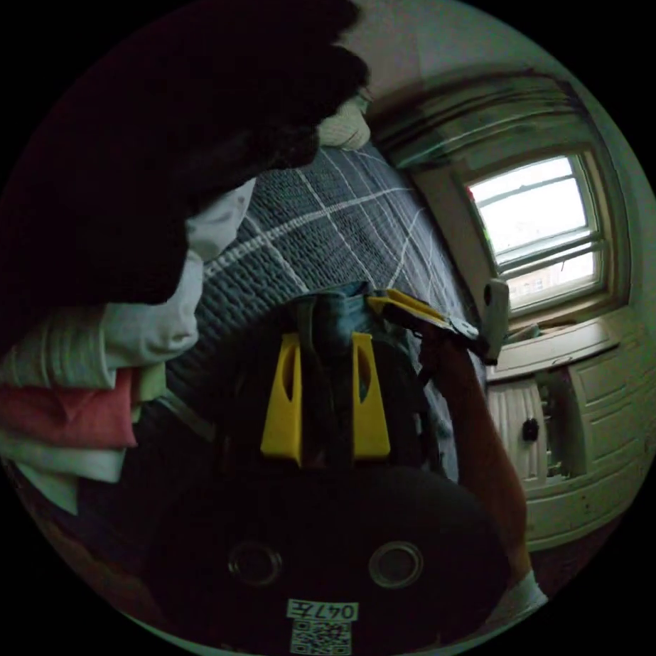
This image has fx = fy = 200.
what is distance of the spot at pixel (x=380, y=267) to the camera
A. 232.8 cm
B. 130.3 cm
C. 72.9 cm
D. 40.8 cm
D
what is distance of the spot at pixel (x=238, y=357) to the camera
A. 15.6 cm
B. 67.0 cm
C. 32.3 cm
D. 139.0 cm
A
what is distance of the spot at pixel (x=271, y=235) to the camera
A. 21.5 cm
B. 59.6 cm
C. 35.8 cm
A
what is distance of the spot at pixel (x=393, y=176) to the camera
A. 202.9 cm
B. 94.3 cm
B
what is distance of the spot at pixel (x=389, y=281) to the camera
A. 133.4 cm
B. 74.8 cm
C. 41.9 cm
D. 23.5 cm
C
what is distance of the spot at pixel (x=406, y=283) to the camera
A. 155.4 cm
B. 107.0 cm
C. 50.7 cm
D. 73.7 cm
C
